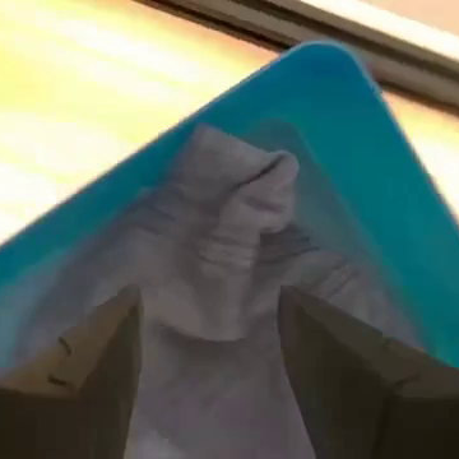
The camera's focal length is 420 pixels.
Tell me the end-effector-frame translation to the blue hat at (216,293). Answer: 0.011 meters to the right, 0.050 meters down and 0.095 meters forward.
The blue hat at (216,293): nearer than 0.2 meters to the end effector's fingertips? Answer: Yes.
